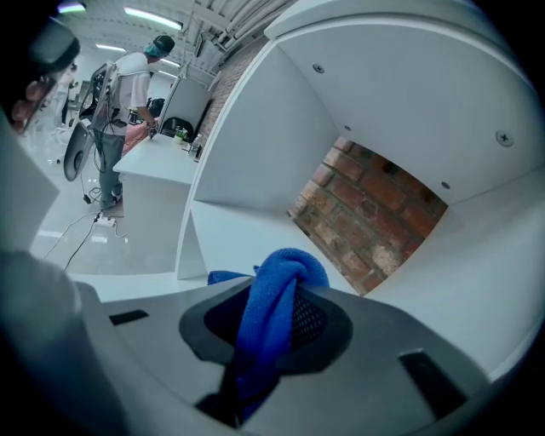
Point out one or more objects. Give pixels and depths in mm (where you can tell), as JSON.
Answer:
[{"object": "person", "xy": [122, 112]}, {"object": "shelf board", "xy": [247, 235], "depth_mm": 179}, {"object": "blue cloth", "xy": [275, 307]}]

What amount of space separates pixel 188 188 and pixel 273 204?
2.184 ft

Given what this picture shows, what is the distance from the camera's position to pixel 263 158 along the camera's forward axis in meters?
0.188

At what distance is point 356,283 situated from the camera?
0.267m

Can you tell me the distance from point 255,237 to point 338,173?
288 mm

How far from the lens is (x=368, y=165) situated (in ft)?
0.867

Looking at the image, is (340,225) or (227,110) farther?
(340,225)

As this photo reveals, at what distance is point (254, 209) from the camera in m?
0.251

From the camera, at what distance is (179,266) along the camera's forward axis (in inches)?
9.32

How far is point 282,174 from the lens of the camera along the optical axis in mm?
234

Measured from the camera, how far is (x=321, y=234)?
0.345 m

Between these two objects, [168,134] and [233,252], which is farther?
[168,134]

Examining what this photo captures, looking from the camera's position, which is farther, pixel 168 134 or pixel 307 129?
pixel 168 134

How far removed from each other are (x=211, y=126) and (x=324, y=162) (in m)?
1.418

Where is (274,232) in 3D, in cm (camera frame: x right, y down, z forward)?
(0.7, 2.8, 22.8)

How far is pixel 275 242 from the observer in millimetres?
203

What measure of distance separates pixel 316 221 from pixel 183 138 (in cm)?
168.8

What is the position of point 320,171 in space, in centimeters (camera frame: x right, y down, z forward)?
(14.7, -13.2, 35.5)
